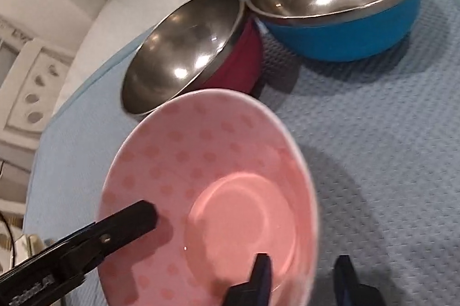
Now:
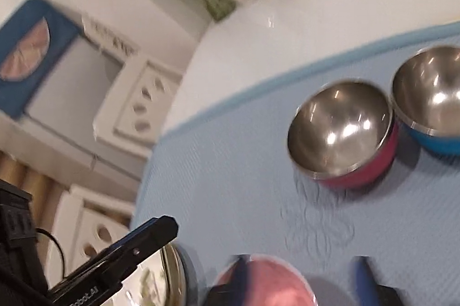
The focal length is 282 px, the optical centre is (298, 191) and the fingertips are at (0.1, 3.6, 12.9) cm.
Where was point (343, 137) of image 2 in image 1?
[197, 67]
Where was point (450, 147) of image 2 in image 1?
[338, 43]
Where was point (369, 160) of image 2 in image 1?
[210, 71]
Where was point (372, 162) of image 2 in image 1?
[215, 73]
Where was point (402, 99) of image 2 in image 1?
[267, 0]
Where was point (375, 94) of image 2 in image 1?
out of view
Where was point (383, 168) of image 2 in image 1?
[241, 88]
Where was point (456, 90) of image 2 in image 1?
out of view
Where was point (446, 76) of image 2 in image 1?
out of view
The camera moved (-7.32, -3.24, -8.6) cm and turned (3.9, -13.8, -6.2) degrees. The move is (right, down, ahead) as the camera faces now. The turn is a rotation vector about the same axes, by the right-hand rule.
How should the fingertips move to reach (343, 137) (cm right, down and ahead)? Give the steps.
Match in image 1: (197, 67)
Lens distortion: too large to triangulate
Depth by eye ≈ 31.6 cm
Right of the camera ≈ 5.2 cm
Down from the camera ≈ -6.1 cm
Offset = (right, down, depth) − fingertips = (5.2, -6.1, 31.6) − (0.1, 3.6, 12.9) = (5.1, -9.7, 18.7) cm
Would the fingertips close on that exact spot? no
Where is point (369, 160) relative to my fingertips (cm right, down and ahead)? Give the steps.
Match in image 1: (210, 71)
Lens distortion: too large to triangulate
Depth by eye ≈ 24.5 cm
Right of the camera ≈ 6.4 cm
Down from the camera ≈ -2.7 cm
Offset = (right, down, depth) − fingertips = (6.4, -2.7, 24.5) − (0.1, 3.6, 12.9) = (6.3, -6.3, 11.6) cm
Would the fingertips close on that exact spot? no
